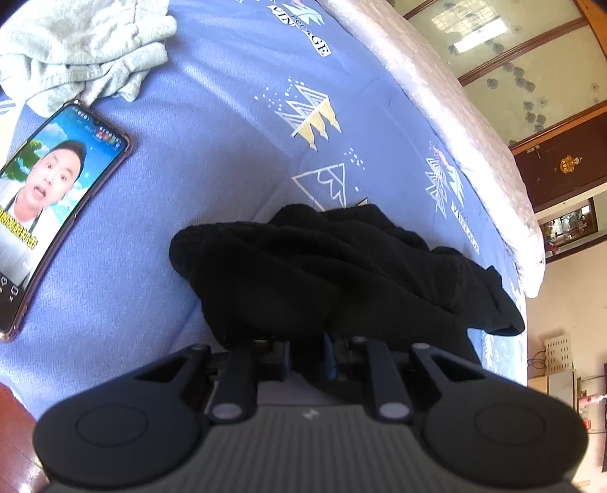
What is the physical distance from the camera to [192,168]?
0.185 metres

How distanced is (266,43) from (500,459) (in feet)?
1.459

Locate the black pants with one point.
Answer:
(341, 265)

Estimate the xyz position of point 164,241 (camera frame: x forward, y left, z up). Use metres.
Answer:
(0.157, 0.091, 0.012)

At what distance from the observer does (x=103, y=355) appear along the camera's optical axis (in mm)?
111

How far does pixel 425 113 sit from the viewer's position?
25.67 inches

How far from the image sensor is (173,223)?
16.4cm

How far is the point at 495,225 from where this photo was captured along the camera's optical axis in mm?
786

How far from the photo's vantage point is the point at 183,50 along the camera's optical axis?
0.208 metres

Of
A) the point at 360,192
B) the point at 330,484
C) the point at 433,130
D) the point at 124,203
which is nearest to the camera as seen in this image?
the point at 330,484

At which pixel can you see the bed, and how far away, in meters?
(142, 243), 0.146 meters

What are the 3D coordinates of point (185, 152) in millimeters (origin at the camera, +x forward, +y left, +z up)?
(185, 95, 81)

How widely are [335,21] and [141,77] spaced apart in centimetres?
62.7

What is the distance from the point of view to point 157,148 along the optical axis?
0.169m

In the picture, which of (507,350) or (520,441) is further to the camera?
(507,350)

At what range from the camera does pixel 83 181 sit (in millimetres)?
126

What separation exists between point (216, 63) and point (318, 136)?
144 mm

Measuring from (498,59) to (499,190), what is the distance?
1.379 m

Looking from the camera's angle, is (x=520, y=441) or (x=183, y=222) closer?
(x=520, y=441)
